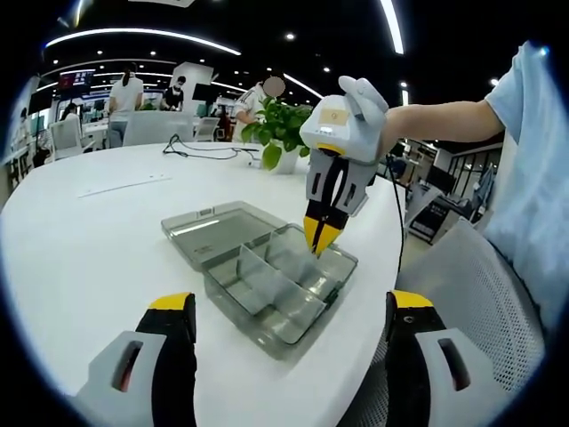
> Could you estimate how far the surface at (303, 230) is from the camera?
0.278 meters
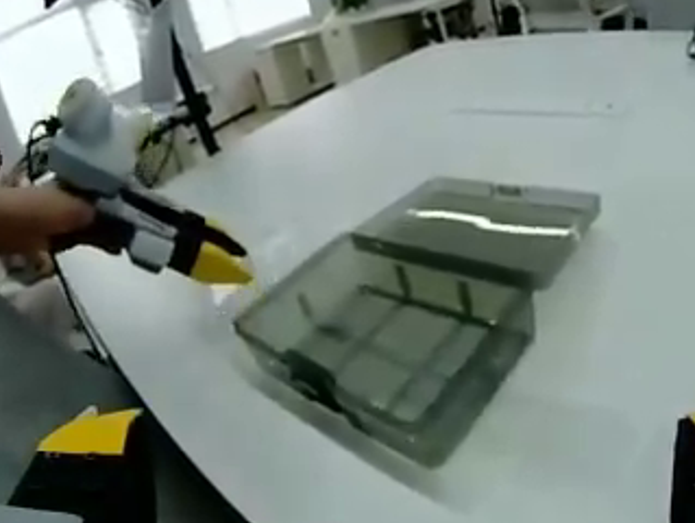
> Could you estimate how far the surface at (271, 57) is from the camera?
4.634 meters
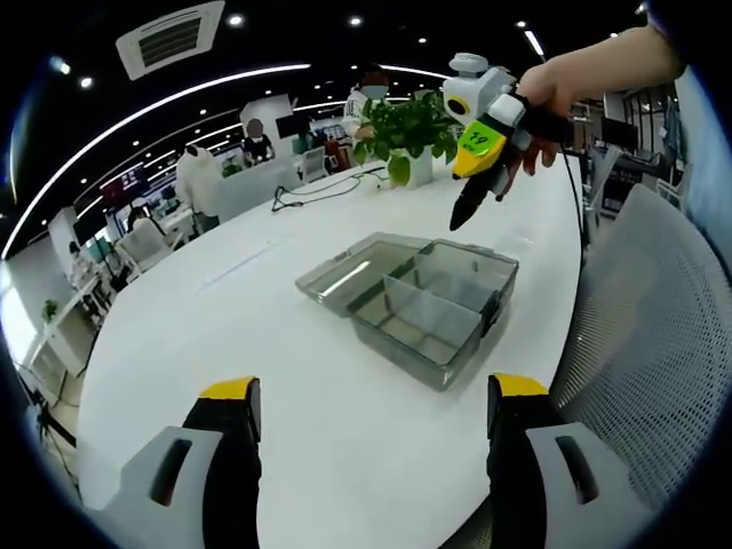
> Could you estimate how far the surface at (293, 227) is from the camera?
0.618 meters
